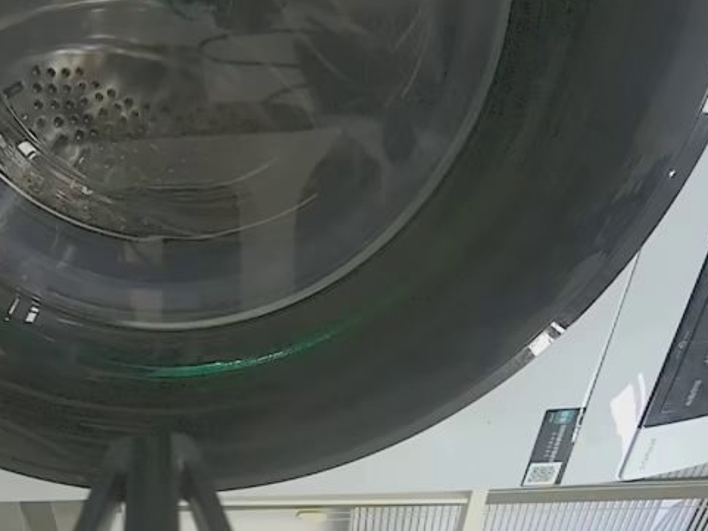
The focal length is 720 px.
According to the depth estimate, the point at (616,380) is 45 cm from the camera.
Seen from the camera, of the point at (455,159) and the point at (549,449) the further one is the point at (549,449).
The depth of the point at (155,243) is 37 cm.
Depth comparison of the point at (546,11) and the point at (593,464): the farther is the point at (593,464).
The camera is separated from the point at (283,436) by 38 cm.
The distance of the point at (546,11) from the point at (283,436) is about 22 cm.
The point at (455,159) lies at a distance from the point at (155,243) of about 15 cm.
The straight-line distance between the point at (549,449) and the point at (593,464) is 3 cm.
